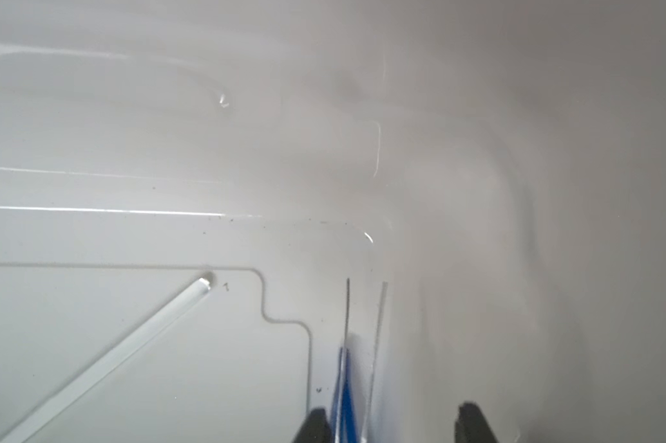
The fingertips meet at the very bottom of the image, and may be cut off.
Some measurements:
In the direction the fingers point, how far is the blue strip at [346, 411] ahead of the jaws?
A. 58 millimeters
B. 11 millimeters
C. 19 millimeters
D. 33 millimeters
A

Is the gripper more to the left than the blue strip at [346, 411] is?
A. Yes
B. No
B

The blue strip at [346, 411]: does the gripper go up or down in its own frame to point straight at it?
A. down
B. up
A

